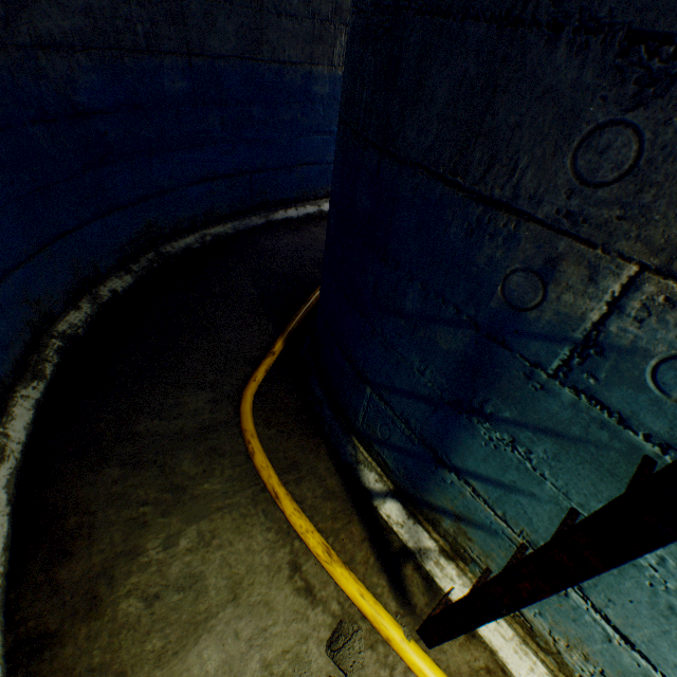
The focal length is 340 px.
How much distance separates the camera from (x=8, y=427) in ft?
5.88

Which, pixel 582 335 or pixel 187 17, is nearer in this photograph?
pixel 582 335

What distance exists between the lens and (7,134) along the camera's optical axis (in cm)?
187

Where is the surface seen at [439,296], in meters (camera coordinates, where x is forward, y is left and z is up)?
(1.12, -0.33, 0.14)

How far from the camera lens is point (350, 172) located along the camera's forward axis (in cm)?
140

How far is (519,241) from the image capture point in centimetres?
86

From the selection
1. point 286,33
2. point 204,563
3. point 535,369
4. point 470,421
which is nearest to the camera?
point 535,369

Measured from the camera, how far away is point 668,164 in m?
0.61

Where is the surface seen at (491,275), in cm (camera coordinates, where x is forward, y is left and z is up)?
(95, -43, 18)

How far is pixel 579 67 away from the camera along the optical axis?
0.66 m

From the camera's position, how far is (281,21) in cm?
312

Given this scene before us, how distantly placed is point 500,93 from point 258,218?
3668 mm

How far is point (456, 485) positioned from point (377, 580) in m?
0.65

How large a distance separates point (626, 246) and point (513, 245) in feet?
0.76

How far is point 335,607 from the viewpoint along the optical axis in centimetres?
149

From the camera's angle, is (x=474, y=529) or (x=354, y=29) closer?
(x=354, y=29)

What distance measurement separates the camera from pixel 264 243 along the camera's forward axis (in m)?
3.85

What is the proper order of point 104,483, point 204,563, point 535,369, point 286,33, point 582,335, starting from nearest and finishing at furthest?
point 582,335 < point 535,369 < point 204,563 < point 104,483 < point 286,33

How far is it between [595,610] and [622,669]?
20cm

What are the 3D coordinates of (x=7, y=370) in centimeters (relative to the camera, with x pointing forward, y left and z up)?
(191, 187, -18)

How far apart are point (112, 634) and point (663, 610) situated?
1870 millimetres

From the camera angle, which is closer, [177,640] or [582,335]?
[582,335]

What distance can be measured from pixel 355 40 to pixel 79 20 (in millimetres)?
2045
